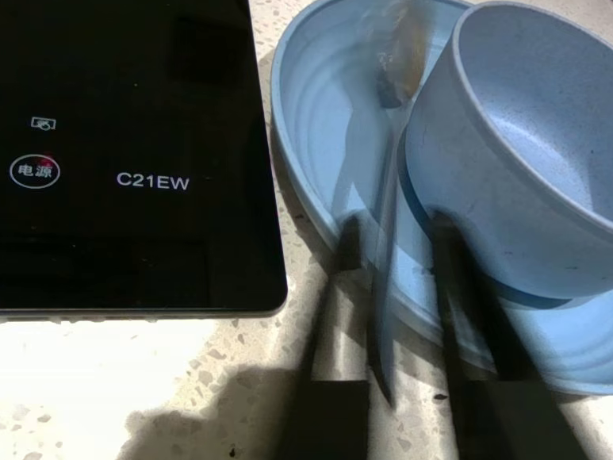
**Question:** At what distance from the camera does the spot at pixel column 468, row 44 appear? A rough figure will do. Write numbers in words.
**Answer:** twenty centimetres

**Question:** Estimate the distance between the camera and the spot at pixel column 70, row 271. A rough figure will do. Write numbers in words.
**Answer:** fourteen centimetres

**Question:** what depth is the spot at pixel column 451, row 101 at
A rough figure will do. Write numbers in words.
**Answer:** fifteen centimetres

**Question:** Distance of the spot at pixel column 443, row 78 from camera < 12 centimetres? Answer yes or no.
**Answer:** no

